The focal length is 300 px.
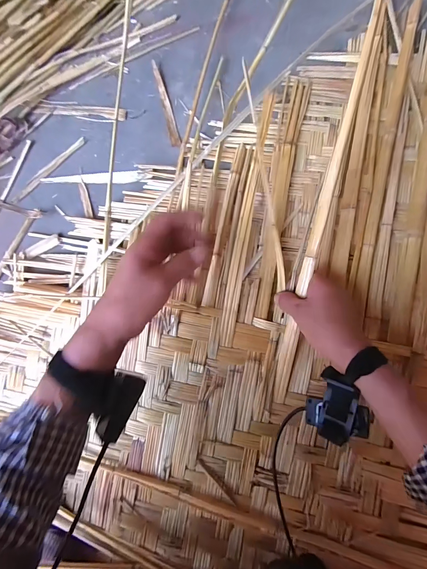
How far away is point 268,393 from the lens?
412mm

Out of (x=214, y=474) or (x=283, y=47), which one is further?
(x=283, y=47)

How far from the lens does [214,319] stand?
0.42 m

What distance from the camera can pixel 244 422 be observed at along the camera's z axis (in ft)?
1.38

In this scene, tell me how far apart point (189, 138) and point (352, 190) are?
25.3 cm

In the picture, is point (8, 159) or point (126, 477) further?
point (8, 159)

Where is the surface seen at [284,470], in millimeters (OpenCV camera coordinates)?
(100, 262, 416)

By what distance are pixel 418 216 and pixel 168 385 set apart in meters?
0.42

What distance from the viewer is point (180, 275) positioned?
29.8 centimetres

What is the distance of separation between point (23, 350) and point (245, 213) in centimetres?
39.6

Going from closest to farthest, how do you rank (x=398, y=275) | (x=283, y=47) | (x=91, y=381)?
(x=91, y=381)
(x=398, y=275)
(x=283, y=47)

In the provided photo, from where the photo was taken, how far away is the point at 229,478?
42.2cm

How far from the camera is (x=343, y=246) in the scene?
0.41m

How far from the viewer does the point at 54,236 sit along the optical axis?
0.47 metres

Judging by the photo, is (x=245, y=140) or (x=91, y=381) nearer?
(x=91, y=381)

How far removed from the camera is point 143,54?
48.3 centimetres

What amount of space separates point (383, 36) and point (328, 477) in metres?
0.64

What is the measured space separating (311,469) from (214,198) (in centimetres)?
41.1

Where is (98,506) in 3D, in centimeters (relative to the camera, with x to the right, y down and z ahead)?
(-17.3, 33.2, 44.3)

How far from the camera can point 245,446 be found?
421mm

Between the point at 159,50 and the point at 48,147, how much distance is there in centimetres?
24.2

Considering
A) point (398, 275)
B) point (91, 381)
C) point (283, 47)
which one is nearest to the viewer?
point (91, 381)

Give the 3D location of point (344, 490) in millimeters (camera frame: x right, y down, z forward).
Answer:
(179, 282, 405)
